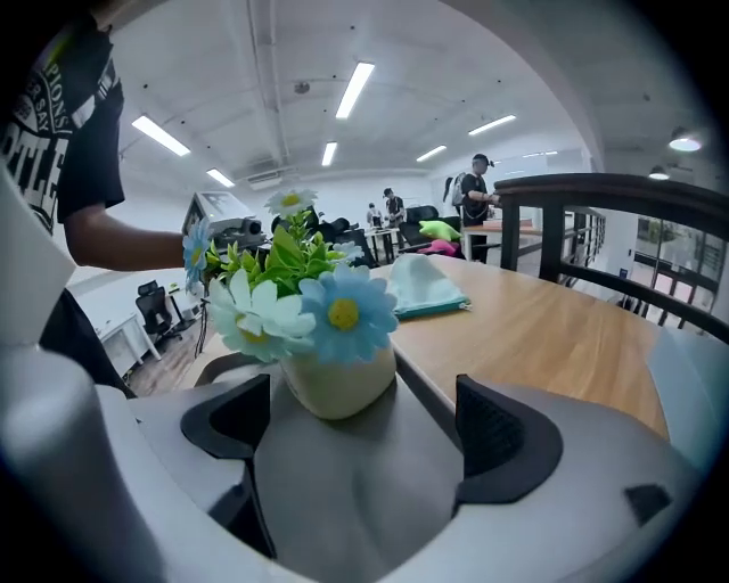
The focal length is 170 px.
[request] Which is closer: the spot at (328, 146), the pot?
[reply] the pot
